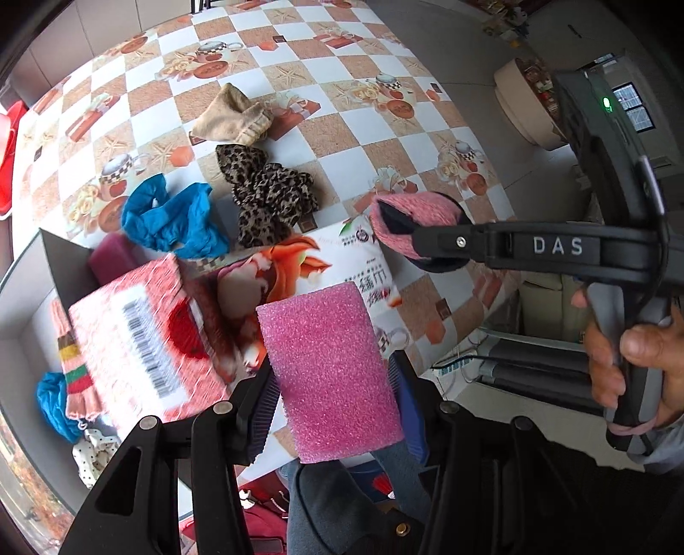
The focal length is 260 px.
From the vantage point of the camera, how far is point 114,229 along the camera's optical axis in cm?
21.0

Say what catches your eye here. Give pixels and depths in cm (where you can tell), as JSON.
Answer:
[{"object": "blue cloth", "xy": [51, 401]}, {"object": "floral pack", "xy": [324, 260], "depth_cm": 21.6}, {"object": "red printed carton", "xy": [140, 341], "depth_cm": 9.8}, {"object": "tan sock", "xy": [233, 117], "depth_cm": 20.5}, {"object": "grey box", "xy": [30, 316]}, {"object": "pink sponge", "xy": [328, 367], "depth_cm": 9.6}]

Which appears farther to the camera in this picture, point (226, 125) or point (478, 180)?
point (478, 180)

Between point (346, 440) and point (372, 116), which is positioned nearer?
point (346, 440)

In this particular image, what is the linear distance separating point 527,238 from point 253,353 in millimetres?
192

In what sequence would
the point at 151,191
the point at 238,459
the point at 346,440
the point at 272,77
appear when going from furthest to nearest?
the point at 272,77 → the point at 151,191 → the point at 346,440 → the point at 238,459

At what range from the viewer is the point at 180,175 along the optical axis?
23.5 centimetres

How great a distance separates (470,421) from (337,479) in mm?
413

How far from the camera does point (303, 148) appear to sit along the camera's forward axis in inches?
11.02

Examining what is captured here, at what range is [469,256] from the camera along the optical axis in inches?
5.11

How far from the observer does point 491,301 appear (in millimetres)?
350

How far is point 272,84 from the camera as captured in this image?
26.9 centimetres

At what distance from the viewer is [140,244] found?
8.06 inches

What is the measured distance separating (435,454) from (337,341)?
2.16 inches

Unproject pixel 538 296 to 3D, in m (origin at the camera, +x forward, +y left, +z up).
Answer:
(0.817, -0.810, -0.023)

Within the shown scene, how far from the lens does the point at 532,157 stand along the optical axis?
51.98 inches

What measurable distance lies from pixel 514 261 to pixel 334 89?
357 millimetres

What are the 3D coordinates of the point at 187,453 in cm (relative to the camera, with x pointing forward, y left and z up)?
(6.1, 4.6, -5.1)
